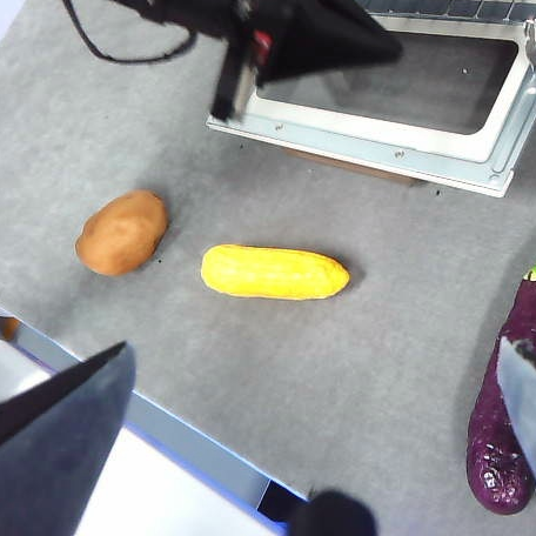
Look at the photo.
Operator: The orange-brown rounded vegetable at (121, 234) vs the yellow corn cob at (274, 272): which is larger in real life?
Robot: yellow corn cob
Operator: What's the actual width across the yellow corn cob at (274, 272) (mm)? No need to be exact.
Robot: 41
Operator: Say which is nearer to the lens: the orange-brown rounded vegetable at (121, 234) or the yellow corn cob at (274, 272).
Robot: yellow corn cob
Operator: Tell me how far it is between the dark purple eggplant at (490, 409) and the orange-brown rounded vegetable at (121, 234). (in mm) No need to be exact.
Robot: 354
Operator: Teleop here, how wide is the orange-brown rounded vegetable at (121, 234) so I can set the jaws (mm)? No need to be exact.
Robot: 65
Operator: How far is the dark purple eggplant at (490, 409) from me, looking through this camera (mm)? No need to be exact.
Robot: 328
